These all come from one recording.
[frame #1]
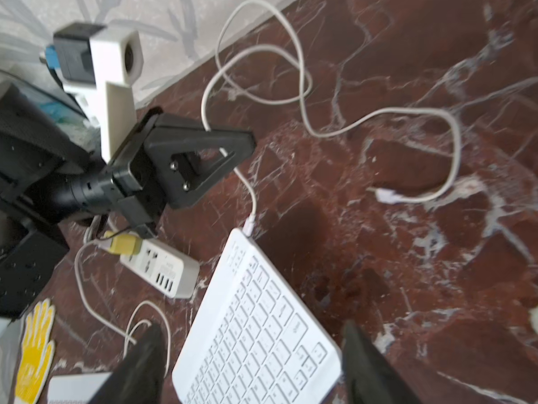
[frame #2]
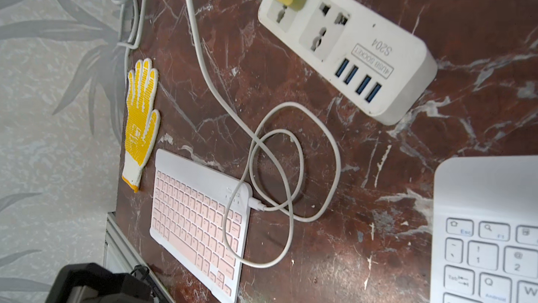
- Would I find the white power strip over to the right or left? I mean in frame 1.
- left
